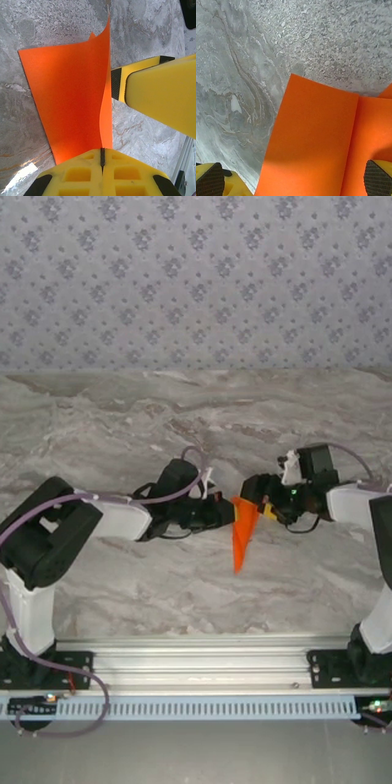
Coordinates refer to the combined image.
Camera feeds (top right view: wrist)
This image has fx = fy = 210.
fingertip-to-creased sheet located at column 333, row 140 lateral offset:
right 17mm
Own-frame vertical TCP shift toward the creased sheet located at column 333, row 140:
up
